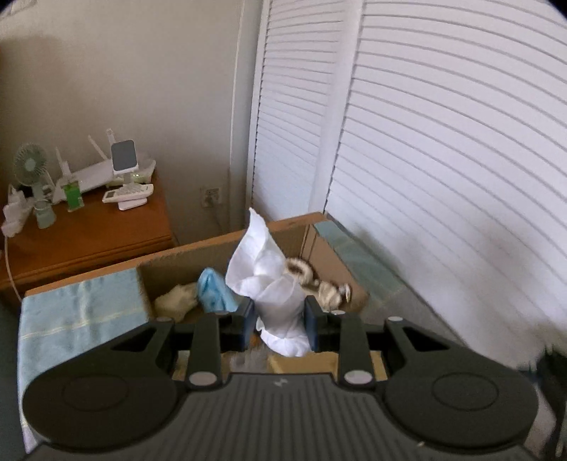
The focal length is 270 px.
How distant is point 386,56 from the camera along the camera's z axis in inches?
12.26

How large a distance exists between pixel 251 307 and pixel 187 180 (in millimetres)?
856

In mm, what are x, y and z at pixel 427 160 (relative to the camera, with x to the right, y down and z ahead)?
(203, -110, 316)

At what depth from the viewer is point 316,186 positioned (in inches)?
21.54

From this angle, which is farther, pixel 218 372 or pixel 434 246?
pixel 434 246

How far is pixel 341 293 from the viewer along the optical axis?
29.5cm

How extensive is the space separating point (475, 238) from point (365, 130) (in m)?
0.246

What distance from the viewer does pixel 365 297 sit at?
27.7cm

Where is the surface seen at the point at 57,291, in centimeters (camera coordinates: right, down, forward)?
(-33.2, 7.7, 28.2)

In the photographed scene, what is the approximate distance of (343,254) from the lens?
42.2cm

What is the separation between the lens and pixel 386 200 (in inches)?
15.84

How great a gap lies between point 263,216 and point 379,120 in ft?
2.012

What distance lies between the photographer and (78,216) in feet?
1.669

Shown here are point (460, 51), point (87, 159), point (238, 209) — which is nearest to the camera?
point (460, 51)

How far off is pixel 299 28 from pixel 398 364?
69.3cm

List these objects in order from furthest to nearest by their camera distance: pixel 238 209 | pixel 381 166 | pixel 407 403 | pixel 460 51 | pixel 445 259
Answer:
pixel 238 209, pixel 381 166, pixel 445 259, pixel 460 51, pixel 407 403

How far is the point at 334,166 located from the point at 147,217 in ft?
1.368

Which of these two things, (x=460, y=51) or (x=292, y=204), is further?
(x=292, y=204)

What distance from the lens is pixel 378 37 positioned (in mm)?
306

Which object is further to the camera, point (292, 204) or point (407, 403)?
point (292, 204)

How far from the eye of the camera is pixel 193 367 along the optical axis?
6.4cm

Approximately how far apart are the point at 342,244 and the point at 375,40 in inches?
13.87

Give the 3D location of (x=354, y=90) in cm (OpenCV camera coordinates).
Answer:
(12.6, -25.5, 39.0)
